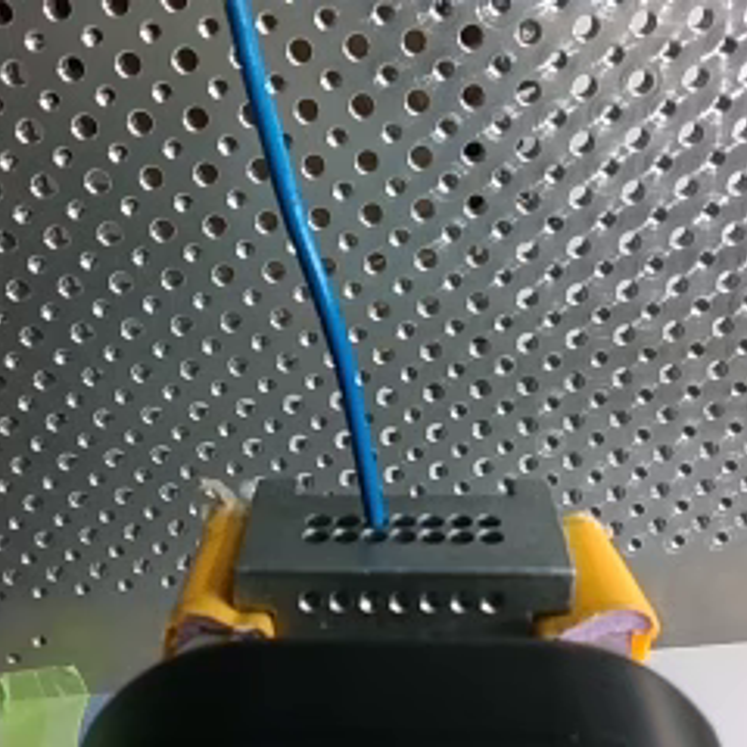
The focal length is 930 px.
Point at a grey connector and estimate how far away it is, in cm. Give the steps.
Pixel: (399, 549)
Edges: (238, 558), (571, 558)
Size in the image = 571 − 238 = 333 px
Real size ≈ 4.1 cm
Distance from the camera = focal length × real size ÷ size in the image = 930 × 4.1 ÷ 333 = 11.5 cm
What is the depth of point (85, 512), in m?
0.42
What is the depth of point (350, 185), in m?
0.36
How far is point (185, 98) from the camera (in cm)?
33.5
